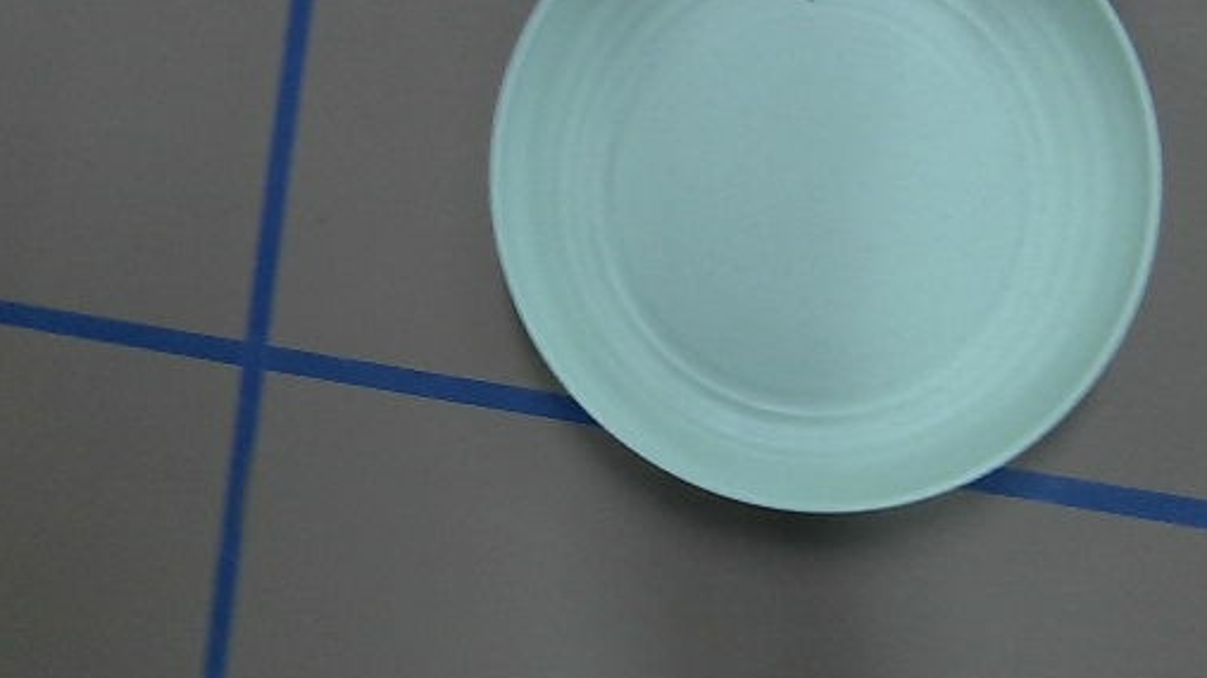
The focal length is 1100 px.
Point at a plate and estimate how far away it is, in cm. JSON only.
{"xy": [829, 141], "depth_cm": 40.9}
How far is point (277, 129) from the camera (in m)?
0.462
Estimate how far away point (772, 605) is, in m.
0.421
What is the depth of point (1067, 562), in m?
0.398
